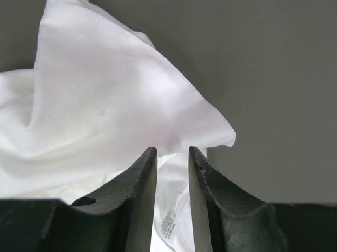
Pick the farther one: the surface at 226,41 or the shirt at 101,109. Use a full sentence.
Of the surface at 226,41 and the shirt at 101,109, the one with the larger depth is the surface at 226,41.

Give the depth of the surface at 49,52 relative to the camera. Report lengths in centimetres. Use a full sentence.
Relative to the camera, the surface at 49,52 sits at a depth of 16.1 centimetres.

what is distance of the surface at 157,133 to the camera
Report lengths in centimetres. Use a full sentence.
Seen from the camera, the surface at 157,133 lies at a depth of 18.0 centimetres.

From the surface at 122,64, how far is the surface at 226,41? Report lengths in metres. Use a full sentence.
As the crow flies, the surface at 122,64 to the surface at 226,41 is 0.092 metres.

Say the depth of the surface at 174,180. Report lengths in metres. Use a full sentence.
The camera is separated from the surface at 174,180 by 0.209 metres.

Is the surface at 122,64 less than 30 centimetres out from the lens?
Yes

